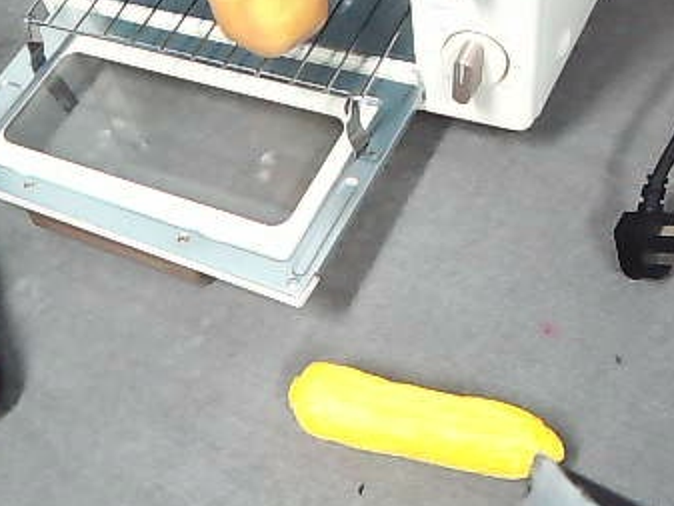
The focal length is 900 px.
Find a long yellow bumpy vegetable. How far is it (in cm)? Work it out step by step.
Position in the image: (473, 435)
Endpoints: (288, 393), (563, 455)
Size in the image = √((563 - 288)² + (455 - 393)²) = 282 px
Real size ≈ 13.5 cm
Distance = focal length · real size / size in the image = 900 · 13.5 / 282 = 43.1 cm
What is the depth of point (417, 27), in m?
0.489
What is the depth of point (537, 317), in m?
0.488
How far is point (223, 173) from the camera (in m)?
0.596
